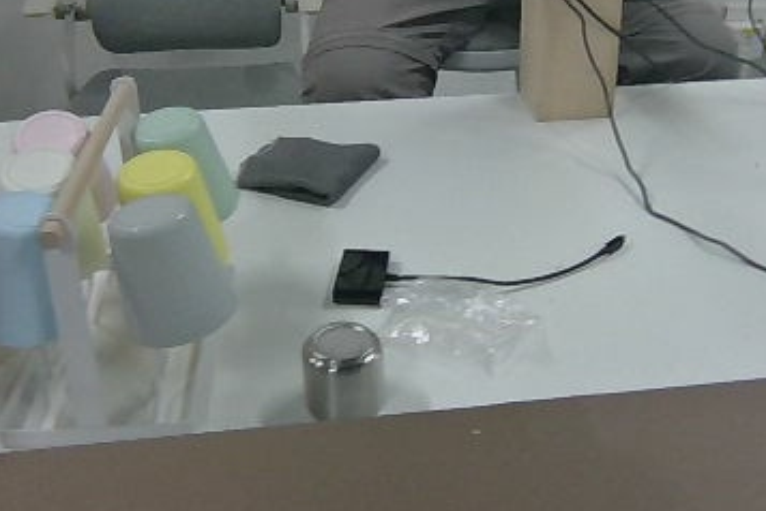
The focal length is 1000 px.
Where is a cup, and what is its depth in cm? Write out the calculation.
Location: (179, 295)
Edge pixels: (154, 196), (190, 340)
Span in the image = sqrt((190 - 154)^2 + (340 - 196)^2) = 148 px
True span: about 9.4 cm
Depth = focal length * true span / span in the image = 1000 * 9.4 / 148 = 63.5 cm
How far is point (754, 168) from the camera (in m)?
1.053
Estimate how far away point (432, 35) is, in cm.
141.7
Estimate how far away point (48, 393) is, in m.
0.699
